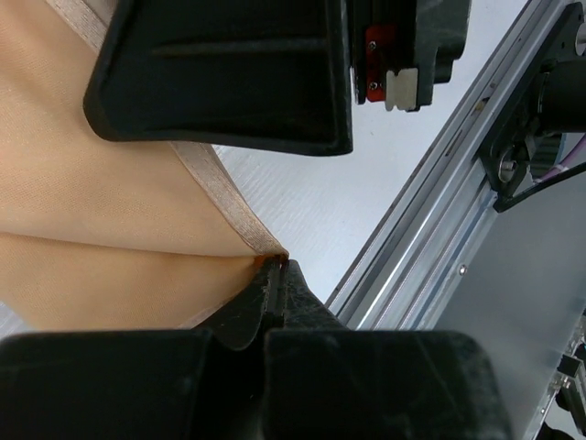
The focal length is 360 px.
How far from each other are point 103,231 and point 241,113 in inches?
2.86

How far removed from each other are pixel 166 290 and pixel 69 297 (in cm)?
3.5

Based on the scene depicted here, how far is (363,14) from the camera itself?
8.5 centimetres

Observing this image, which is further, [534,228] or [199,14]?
[534,228]

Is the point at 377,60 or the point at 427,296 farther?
the point at 427,296

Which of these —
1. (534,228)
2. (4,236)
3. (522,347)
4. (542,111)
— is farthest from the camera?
(522,347)

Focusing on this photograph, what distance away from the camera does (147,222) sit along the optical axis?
137 millimetres

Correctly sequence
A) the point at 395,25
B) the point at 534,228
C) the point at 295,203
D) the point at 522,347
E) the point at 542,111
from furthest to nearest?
the point at 522,347, the point at 534,228, the point at 542,111, the point at 295,203, the point at 395,25

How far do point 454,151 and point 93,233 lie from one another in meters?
0.267

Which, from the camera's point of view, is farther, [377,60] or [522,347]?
[522,347]

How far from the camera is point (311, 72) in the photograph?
8.3 centimetres

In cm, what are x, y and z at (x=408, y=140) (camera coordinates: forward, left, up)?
(24.4, -7.7, 5.8)

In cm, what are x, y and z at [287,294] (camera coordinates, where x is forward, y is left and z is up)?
(10.1, 0.2, -1.9)

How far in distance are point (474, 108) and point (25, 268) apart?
0.317m

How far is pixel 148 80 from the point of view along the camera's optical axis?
0.098m

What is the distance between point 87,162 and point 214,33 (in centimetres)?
6.9

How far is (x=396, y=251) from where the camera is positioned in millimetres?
267

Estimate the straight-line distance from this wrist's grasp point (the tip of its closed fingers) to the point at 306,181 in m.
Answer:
0.063

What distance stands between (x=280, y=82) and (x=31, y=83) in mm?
82

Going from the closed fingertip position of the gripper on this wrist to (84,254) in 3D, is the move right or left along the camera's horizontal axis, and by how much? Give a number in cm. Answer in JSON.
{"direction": "left", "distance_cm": 7.4}

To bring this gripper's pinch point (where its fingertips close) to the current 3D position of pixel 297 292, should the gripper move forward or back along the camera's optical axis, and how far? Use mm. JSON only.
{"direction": "back", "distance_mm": 48}

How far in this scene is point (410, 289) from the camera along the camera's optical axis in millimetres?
284

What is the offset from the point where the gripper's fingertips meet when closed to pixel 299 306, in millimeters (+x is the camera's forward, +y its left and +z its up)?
(-58, -7, -4)

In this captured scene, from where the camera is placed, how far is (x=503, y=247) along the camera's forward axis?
36.8cm

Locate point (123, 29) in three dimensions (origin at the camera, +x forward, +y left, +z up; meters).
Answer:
(0.091, 0.044, 0.050)

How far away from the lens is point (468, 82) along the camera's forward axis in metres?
0.273

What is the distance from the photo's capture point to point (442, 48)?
2.97 inches
